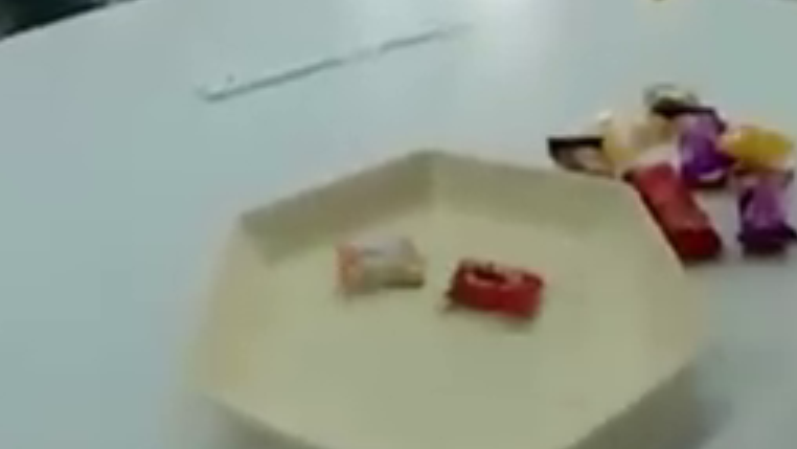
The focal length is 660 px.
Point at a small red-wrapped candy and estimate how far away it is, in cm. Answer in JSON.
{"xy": [484, 287], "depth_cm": 28.7}
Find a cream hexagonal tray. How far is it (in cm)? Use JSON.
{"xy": [434, 397], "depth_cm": 24.8}
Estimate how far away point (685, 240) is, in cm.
31.7
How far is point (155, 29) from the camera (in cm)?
81.4
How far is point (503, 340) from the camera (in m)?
0.273
